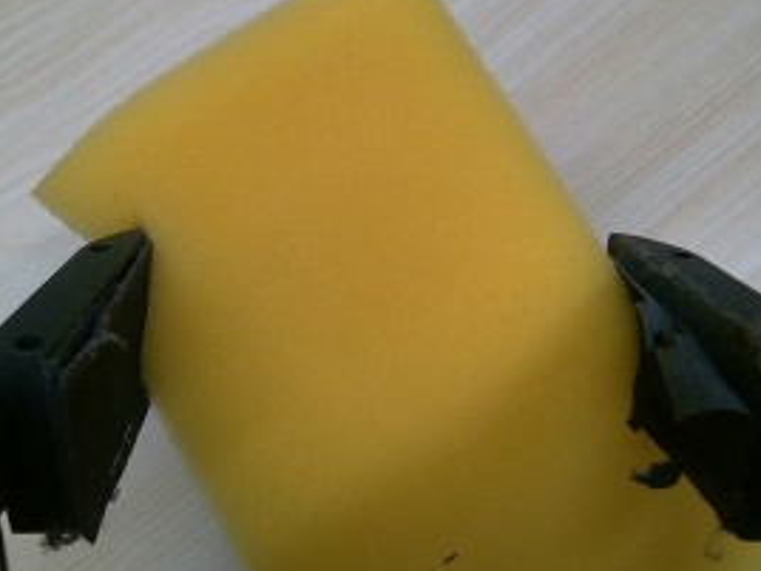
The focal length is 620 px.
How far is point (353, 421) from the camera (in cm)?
8.9
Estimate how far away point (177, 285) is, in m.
0.10
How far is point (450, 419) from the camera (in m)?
0.09
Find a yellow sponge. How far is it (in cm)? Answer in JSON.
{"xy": [390, 336], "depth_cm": 9.2}
